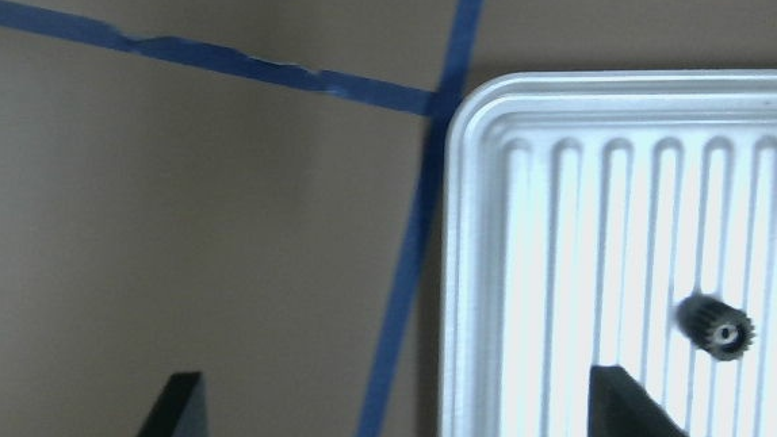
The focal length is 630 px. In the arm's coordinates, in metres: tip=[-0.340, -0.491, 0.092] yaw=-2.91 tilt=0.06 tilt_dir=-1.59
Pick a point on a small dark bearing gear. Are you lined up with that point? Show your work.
Small dark bearing gear: at (718, 326)
Spot straight below the gripper: (374, 294)
Gap right in the image ≈ 0.133 m
Gap up in the image ≈ -0.013 m
Image right, in the arm's axes = (cos(yaw), sin(yaw)) = (cos(-2.91), sin(-2.91)) = (-0.973, -0.230)
Image up, in the arm's axes = (-sin(yaw), cos(yaw)) = (0.230, -0.973)
Move = gap right * image right + gap up * image up = 0.133 * (-0.973, -0.230) + (-0.013) * (0.230, -0.973) = (-0.132, -0.018) m
New position = tip + move = (-0.340, -0.491) + (-0.132, -0.018) = (-0.472, -0.509) m
Distance to move = sqrt((-0.132)^2 + (-0.018)^2) = 0.133 m
Lined up (within 0.02 m)? 0.133 >= 0.02, so no
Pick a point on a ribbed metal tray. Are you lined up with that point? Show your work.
Ribbed metal tray: at (612, 194)
Spot straight below the gripper: (374, 294)
Gap right in the image ≈ 0.094 m
Gap up in the image ≈ 0.038 m
Image right, in the arm's axes = (cos(yaw), sin(yaw)) = (cos(-2.91), sin(-2.91)) = (-0.973, -0.230)
Image up, in the arm's axes = (-sin(yaw), cos(yaw)) = (0.230, -0.973)
Move = gap right * image right + gap up * image up = 0.094 * (-0.973, -0.230) + 0.038 * (0.230, -0.973) = (-0.083, -0.059) m
New position = tip + move = (-0.340, -0.491) + (-0.083, -0.059) = (-0.423, -0.550) m
Distance to move = sqrt((-0.083)^2 + (-0.059)^2) = 0.102 m
Lined up (within 0.02 m)? 0.102 >= 0.02, so no
